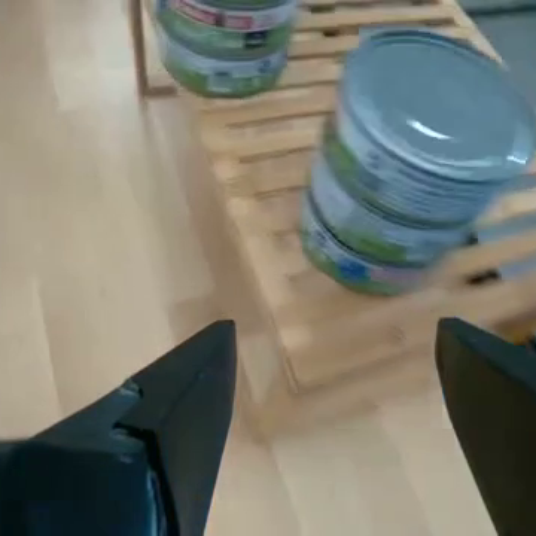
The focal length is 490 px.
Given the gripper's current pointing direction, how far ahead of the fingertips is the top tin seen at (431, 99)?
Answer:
approximately 0.119m
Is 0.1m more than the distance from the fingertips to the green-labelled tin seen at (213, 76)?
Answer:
no
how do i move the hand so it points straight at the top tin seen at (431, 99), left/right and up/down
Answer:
right by 0.052m; up by 0.051m
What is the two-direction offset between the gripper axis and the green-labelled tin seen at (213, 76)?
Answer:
left by 0.054m; up by 0.061m
